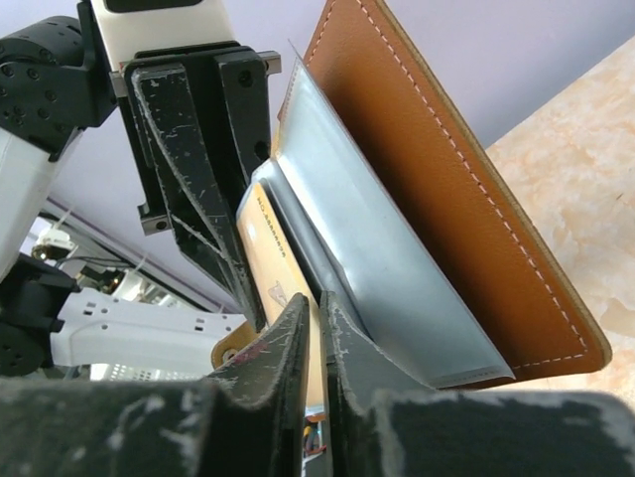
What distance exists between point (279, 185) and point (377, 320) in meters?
0.062

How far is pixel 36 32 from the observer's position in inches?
10.36

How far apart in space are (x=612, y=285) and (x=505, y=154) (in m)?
0.256

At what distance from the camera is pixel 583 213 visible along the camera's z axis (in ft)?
1.442

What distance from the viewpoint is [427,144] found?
4.90 inches

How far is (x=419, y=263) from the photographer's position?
12.4 cm

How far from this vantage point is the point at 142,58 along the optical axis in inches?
7.63

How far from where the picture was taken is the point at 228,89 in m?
0.195

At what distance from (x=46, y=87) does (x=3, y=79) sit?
0.080 feet

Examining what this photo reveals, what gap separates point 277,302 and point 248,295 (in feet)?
0.078

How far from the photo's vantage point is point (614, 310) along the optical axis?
1.193ft

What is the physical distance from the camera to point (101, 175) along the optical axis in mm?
668

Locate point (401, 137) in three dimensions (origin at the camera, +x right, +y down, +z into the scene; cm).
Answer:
(2.6, -3.1, 13.2)

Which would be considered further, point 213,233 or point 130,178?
point 130,178

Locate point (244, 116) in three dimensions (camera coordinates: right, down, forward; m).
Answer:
(-0.034, -0.057, 0.201)

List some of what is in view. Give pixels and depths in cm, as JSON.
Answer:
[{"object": "gold credit card", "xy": [270, 253], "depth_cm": 16.9}, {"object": "leather cover", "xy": [446, 184], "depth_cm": 12.4}]

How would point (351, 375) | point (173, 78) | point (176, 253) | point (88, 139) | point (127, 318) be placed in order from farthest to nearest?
point (176, 253)
point (88, 139)
point (127, 318)
point (173, 78)
point (351, 375)

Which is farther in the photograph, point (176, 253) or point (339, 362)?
point (176, 253)
